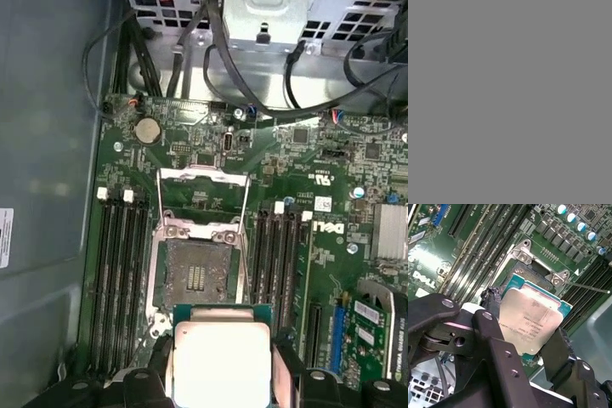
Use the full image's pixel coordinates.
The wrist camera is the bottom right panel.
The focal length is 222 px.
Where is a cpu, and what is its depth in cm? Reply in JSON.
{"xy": [532, 322], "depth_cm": 15.0}
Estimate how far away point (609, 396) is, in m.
0.11
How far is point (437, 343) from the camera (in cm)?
10.3
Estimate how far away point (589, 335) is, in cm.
26.9
